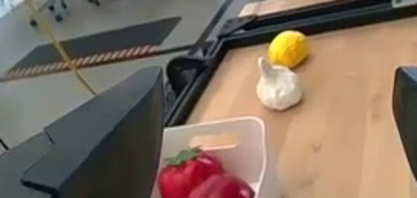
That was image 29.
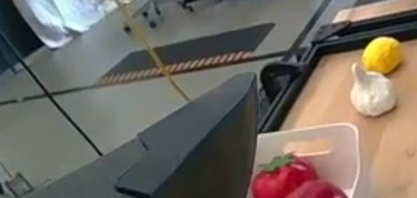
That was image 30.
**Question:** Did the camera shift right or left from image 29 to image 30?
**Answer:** left

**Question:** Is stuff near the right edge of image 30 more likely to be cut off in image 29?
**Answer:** no

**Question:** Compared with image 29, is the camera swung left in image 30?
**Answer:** yes

